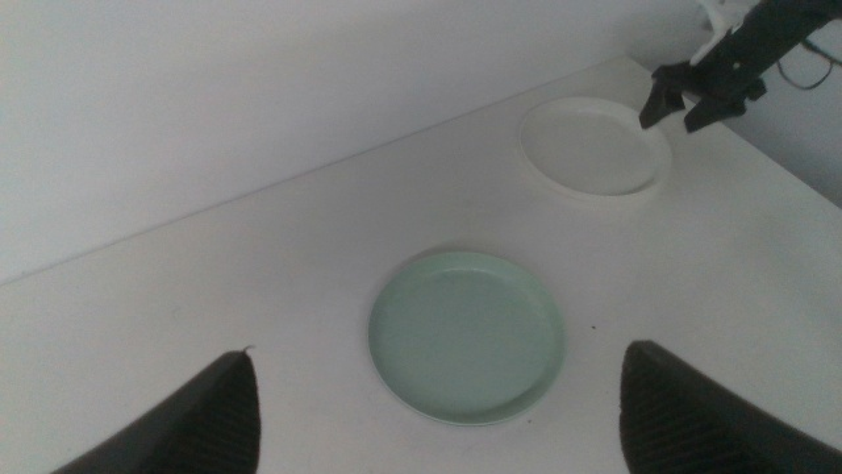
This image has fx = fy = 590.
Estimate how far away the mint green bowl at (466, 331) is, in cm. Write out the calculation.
Physical size ≈ 18.7 cm
Opposite edges: (369, 338), (563, 338)
Size in pixels = 563 − 369 = 194 px
Distance from the camera = focal length × physical size ÷ size in pixels = 590 × 18.7 ÷ 194 = 56.9 cm
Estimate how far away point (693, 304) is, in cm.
61.5
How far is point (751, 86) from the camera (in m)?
0.670
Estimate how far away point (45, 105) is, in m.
0.518
